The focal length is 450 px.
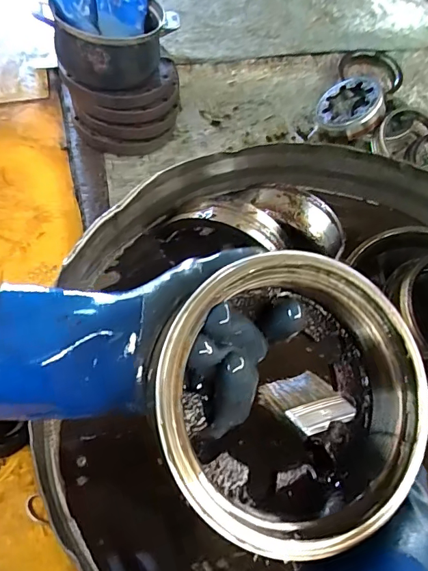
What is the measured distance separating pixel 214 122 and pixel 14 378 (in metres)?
0.999

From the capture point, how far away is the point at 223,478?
10.69 inches

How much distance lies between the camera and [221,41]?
1.297m

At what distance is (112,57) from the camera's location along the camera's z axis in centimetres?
89.4

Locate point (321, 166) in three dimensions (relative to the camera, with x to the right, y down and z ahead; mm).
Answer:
(140, -156, 588)

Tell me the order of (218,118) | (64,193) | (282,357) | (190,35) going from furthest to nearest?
(190,35) → (218,118) → (64,193) → (282,357)

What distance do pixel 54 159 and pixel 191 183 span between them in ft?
2.049

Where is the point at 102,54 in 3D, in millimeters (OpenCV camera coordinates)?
(-212, -440, 856)

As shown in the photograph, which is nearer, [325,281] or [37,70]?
[325,281]

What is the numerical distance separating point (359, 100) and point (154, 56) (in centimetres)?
52.4

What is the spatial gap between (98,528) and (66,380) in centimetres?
30.2

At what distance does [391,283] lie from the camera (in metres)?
0.543

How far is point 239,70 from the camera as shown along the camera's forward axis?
118.2 cm

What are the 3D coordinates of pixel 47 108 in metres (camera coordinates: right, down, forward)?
(-0.421, -0.447, 1.134)

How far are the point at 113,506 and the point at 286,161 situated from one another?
0.468m

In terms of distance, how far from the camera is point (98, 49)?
2.756 feet

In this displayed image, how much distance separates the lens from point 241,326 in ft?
0.875

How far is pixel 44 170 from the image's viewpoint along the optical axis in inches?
41.38

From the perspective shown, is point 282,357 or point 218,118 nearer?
point 282,357

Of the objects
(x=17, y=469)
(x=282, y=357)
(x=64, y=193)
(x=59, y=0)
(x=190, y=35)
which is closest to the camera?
(x=282, y=357)

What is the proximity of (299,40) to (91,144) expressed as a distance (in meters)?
0.710

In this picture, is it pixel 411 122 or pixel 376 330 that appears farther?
pixel 411 122

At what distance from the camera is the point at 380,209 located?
620 millimetres
